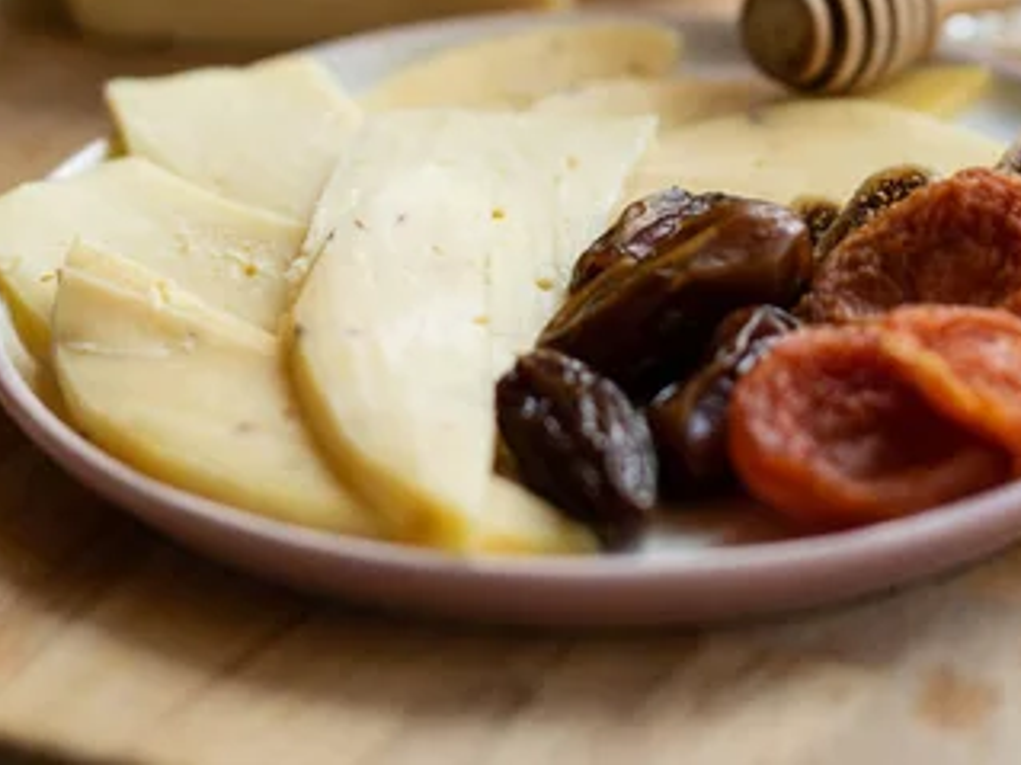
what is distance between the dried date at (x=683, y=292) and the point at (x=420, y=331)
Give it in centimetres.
3.8

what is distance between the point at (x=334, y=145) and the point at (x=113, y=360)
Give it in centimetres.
8.9

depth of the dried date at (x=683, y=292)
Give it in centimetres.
62.0

